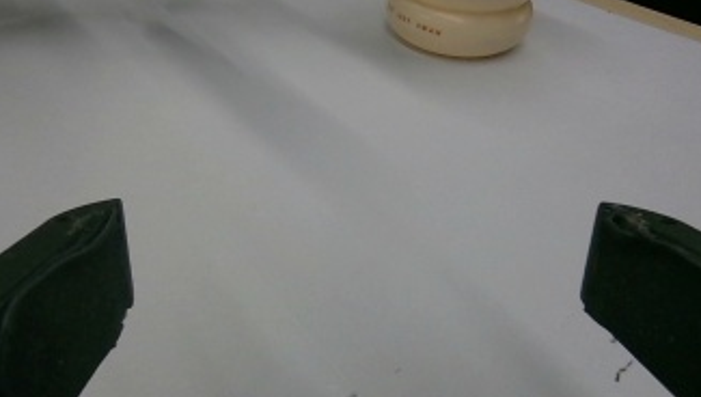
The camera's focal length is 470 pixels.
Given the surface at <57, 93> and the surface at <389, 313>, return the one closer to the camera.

The surface at <389, 313>.

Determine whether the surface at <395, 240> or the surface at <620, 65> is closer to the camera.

The surface at <395, 240>.

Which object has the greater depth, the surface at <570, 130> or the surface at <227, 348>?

The surface at <570, 130>.

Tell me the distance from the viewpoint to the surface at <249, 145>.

About 0.245 m.

